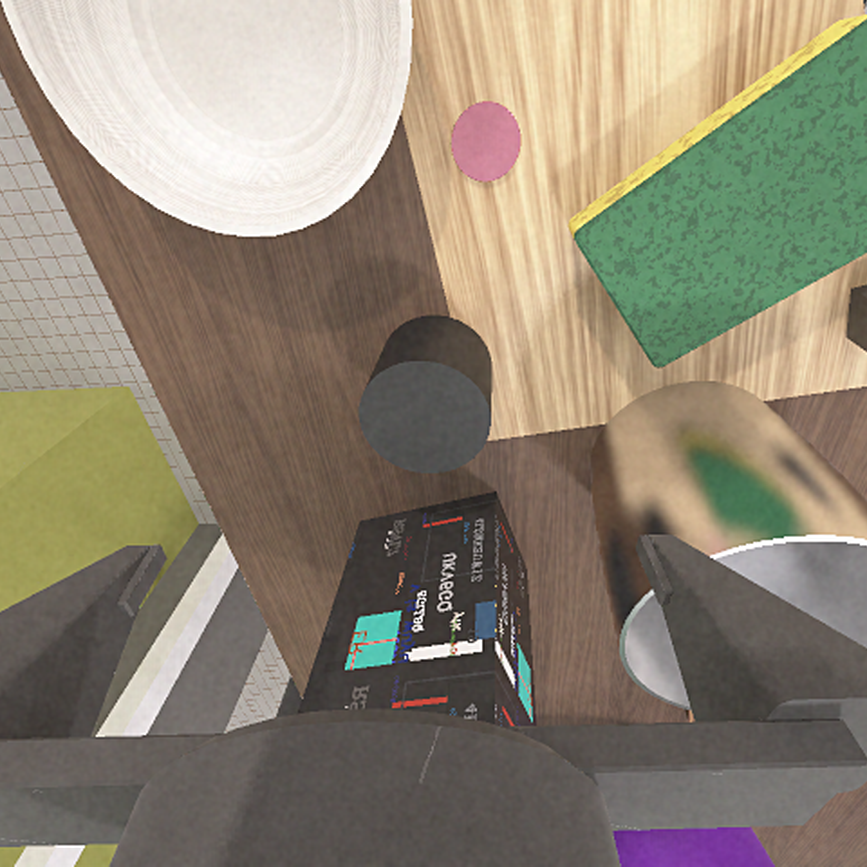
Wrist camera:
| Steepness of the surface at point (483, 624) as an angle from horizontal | 90 deg |
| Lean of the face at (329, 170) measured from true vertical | 39 deg |
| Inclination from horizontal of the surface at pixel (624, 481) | 87 deg |
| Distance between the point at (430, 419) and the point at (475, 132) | 10.0 cm |
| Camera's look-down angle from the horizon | 55 deg |
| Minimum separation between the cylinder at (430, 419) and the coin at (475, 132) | 5.3 cm |
